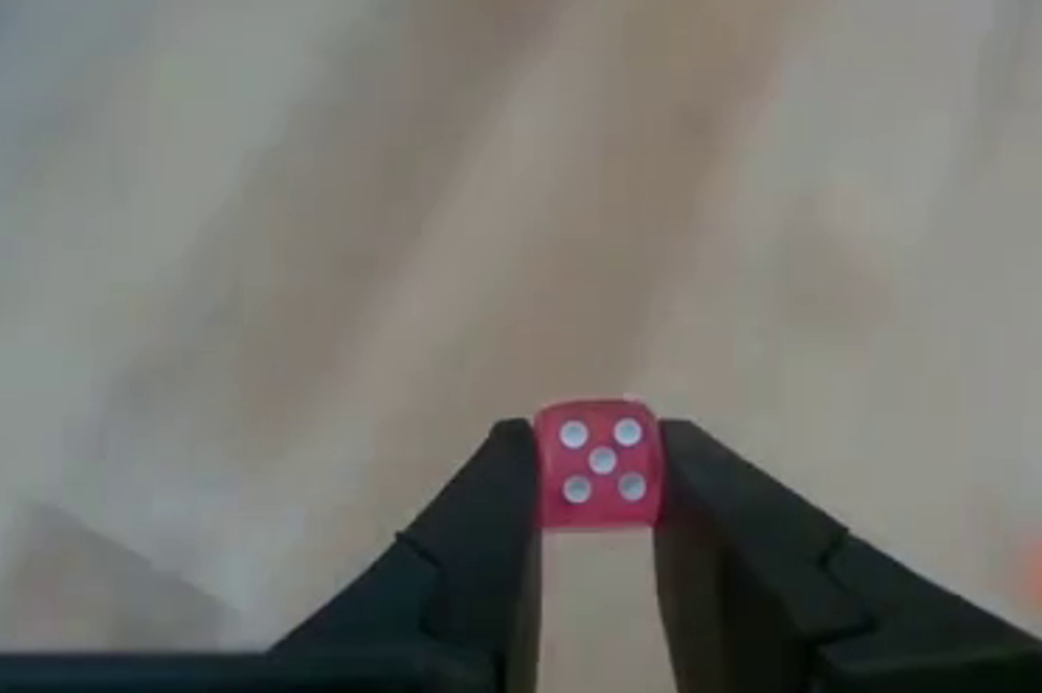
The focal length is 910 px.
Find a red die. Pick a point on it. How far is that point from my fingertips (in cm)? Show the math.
Where the fingertips would meet: at (601, 459), depth ≈ 11.0 cm
Red die: at (602, 455), depth ≈ 10.1 cm
Ahead = object depth − fingertip depth = 10.1 − 11.0 = -0.9 cm
Right of the fingertips ≈ -0.1 cm
Down from the fingertips ≈ -0.2 cm
Total distance = √(ahead² + right² + down²) = √((-0.9)² + (-0.1)² + (-0.2)²) = 0.9 cm
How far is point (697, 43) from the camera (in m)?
0.20
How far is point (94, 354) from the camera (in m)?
0.16
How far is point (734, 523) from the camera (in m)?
0.08
